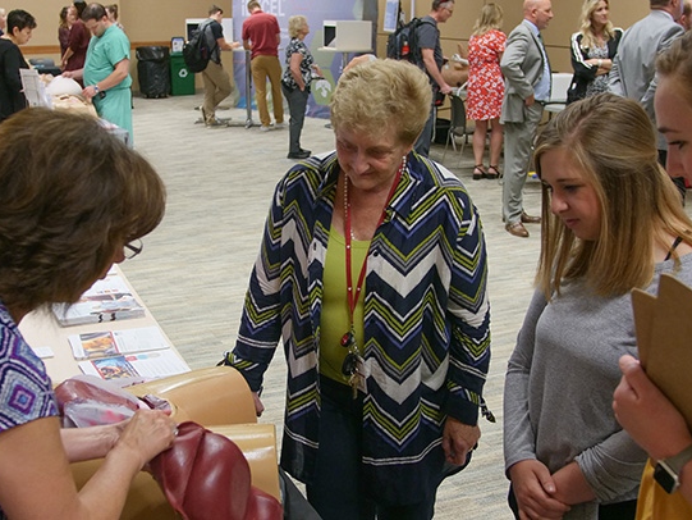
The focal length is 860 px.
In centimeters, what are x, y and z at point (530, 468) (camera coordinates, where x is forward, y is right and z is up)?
(183, 39, -44)

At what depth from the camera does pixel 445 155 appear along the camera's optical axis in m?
9.86

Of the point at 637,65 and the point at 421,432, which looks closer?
the point at 421,432

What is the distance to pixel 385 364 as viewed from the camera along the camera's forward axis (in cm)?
195

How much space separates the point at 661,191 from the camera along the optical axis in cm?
169

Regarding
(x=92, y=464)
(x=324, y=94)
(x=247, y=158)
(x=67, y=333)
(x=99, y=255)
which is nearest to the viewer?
(x=99, y=255)

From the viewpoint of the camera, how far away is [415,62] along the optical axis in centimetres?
873

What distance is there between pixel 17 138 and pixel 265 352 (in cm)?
102

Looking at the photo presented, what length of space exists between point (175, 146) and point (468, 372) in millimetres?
9209

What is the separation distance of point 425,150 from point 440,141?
2307 millimetres

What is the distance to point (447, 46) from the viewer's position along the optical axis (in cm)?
1170

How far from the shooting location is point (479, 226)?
198 cm

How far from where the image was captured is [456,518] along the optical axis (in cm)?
305

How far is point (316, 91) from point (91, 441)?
12000 mm

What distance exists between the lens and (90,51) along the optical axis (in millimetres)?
7723

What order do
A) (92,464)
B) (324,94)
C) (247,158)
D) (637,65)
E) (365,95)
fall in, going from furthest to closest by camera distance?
1. (324,94)
2. (247,158)
3. (637,65)
4. (365,95)
5. (92,464)

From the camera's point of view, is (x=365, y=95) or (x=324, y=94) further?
(x=324, y=94)

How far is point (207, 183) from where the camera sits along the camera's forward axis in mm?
8483

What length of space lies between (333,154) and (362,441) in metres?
0.69

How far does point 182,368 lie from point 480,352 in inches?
35.2

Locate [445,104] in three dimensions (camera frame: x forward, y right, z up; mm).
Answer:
(12277, 1428, 2224)

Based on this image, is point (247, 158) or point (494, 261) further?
point (247, 158)

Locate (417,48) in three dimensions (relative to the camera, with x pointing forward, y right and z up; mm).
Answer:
(8628, 720, 2127)
